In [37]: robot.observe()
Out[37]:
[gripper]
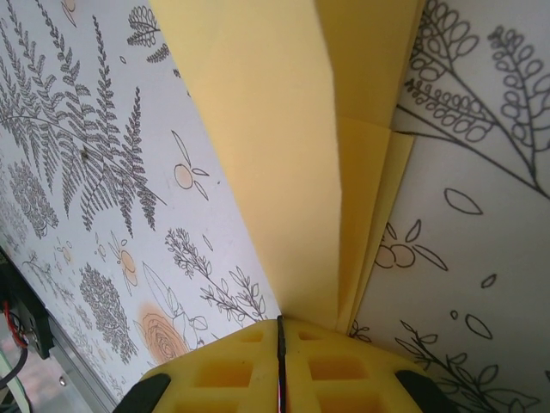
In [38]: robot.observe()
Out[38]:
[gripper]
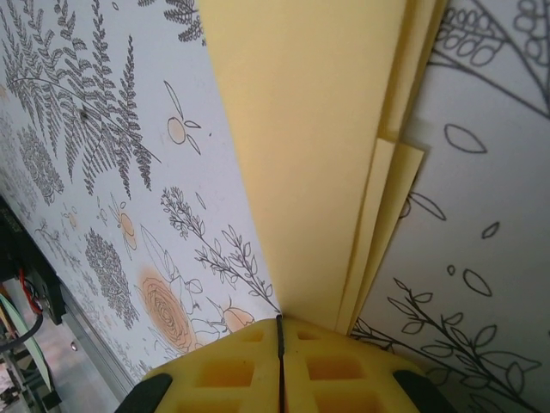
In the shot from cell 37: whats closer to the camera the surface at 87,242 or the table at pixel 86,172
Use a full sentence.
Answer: The nearer to the camera, of the surface at 87,242 and the table at pixel 86,172, is the table at pixel 86,172.
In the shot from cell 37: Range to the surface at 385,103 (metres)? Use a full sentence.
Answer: The photo places the surface at 385,103 at a depth of 0.056 metres.
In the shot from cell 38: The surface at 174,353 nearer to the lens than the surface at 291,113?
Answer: no
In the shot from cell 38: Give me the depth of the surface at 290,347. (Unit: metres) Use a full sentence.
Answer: The distance from the camera to the surface at 290,347 is 0.072 metres.
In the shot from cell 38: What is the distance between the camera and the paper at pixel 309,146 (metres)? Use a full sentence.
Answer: From the lens, the paper at pixel 309,146 is about 0.065 metres away.
